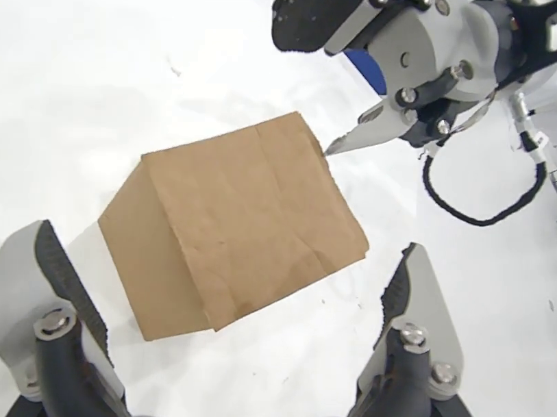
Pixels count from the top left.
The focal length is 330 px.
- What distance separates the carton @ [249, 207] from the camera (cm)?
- 14.6 centimeters
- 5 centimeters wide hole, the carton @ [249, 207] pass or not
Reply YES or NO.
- NO
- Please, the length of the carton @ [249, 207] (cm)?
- 12.9 centimeters
